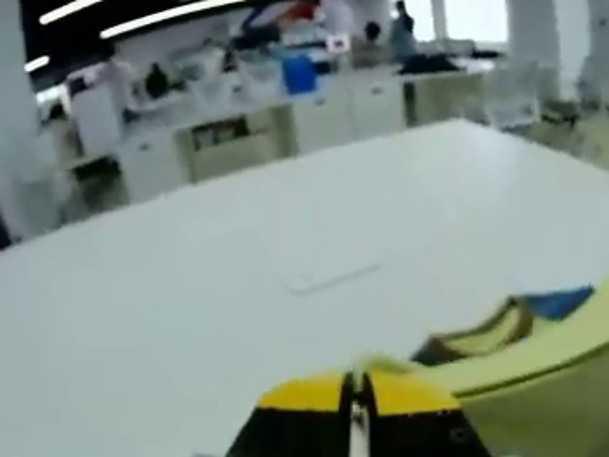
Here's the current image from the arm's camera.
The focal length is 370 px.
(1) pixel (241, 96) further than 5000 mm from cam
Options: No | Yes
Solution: No
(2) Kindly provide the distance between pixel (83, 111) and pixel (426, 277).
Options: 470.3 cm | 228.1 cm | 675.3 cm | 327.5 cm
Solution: 228.1 cm
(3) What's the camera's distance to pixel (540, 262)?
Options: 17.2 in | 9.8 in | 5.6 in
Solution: 17.2 in
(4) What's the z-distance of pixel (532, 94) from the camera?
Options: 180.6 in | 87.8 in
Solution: 87.8 in
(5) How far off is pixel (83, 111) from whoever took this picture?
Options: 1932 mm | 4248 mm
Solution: 1932 mm
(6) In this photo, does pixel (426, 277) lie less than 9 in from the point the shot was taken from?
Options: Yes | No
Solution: No
